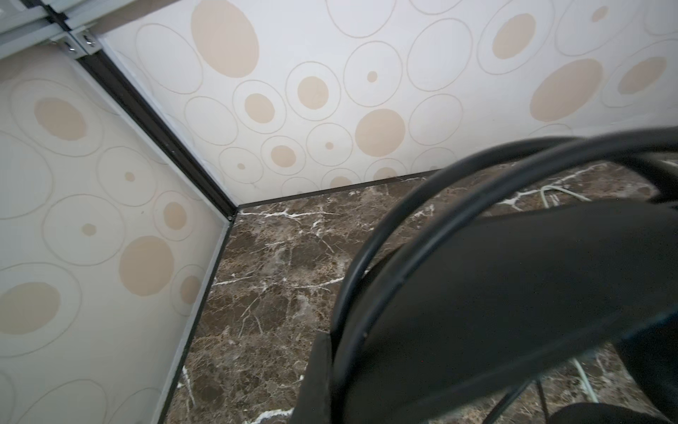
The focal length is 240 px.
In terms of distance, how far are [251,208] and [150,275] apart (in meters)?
0.244

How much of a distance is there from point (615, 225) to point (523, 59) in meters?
0.470

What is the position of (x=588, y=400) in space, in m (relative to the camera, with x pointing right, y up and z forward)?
(0.286, -0.199, 0.267)

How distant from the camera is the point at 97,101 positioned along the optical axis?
407 millimetres

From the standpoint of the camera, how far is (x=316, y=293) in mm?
431

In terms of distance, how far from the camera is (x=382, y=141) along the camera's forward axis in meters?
0.517

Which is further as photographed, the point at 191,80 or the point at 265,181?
the point at 265,181

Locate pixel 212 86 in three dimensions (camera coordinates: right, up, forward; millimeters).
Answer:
(-229, 218, 439)

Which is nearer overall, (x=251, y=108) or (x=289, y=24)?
(x=289, y=24)

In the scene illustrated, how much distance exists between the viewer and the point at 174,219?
518 mm

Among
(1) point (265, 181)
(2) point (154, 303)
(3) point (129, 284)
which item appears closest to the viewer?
(3) point (129, 284)

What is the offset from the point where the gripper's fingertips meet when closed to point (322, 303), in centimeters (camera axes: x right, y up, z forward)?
(-2.3, -9.9, 32.3)

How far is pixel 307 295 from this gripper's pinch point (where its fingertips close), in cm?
35.5

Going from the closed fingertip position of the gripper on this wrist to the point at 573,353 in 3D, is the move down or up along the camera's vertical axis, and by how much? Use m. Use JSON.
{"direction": "up", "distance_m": 0.024}

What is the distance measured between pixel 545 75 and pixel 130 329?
2.705ft

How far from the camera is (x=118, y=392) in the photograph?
375 millimetres

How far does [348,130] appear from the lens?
499mm

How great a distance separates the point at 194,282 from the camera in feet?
1.790

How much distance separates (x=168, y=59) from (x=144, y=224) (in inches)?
11.16

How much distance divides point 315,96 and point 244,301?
393 millimetres

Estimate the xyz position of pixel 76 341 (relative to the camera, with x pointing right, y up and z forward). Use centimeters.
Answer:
(-37.1, -17.3, 33.7)

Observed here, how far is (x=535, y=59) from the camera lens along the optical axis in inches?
15.49

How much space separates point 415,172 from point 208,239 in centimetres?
54.1

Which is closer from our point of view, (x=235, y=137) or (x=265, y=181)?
(x=235, y=137)

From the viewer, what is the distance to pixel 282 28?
0.371 metres

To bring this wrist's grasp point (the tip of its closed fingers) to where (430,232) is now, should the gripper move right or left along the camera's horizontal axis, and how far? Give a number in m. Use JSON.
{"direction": "right", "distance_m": 0.024}

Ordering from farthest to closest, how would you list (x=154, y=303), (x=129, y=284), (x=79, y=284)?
(x=154, y=303), (x=129, y=284), (x=79, y=284)
